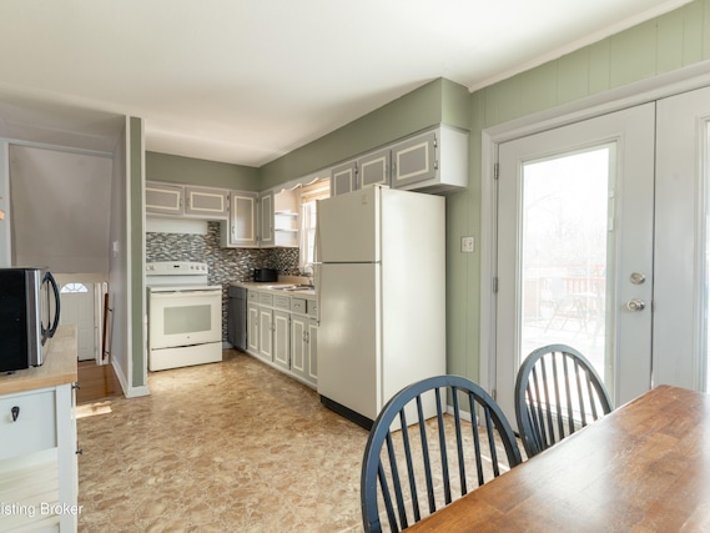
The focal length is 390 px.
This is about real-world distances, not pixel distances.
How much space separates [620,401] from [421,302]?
1244 mm

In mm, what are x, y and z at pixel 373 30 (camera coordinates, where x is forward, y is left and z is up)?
(2122, -100, 1280)

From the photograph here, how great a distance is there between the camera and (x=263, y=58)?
2.38 meters

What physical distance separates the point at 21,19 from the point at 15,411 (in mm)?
2079

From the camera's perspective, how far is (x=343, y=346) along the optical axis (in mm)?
2864

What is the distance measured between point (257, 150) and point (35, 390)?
3.66 metres

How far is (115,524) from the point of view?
1697 millimetres

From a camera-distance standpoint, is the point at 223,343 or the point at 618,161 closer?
the point at 618,161

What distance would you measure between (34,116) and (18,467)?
312cm

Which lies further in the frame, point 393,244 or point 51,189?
point 51,189

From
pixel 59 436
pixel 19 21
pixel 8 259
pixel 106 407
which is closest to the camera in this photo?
pixel 59 436

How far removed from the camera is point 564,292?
7.88 feet

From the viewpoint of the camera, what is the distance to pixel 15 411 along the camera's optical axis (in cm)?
104

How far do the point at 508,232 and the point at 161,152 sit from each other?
12.4 ft

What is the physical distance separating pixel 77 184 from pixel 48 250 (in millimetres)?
814

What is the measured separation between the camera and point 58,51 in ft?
7.43

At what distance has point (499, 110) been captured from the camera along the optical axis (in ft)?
8.68

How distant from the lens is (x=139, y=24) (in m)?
2.02

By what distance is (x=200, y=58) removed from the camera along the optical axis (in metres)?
2.36

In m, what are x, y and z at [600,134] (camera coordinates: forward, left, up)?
(2.21, -1.36, 0.73)

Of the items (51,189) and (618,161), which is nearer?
(618,161)

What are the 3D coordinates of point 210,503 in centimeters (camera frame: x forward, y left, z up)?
(186, 70, -114)

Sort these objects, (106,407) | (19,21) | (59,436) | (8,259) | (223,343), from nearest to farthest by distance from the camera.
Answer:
(59,436), (19,21), (106,407), (8,259), (223,343)
